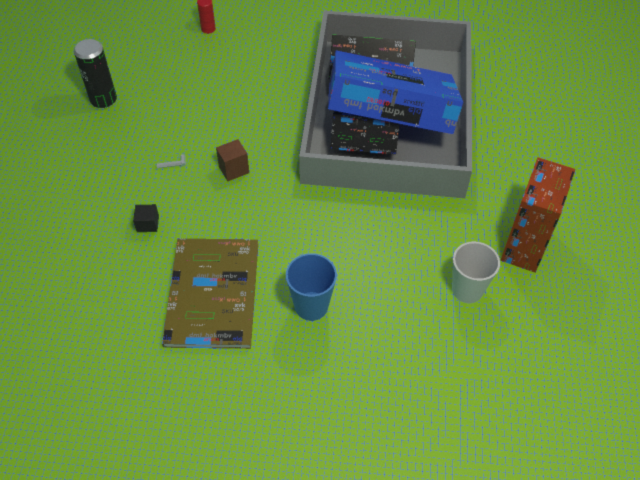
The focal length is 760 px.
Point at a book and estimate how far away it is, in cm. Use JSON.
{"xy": [212, 294], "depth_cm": 124.2}
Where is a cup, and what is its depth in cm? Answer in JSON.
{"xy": [473, 266], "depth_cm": 125.3}
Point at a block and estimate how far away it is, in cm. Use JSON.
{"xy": [146, 218], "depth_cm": 130.2}
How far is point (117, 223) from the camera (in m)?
1.340
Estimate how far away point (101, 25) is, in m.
1.648
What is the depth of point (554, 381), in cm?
117.1
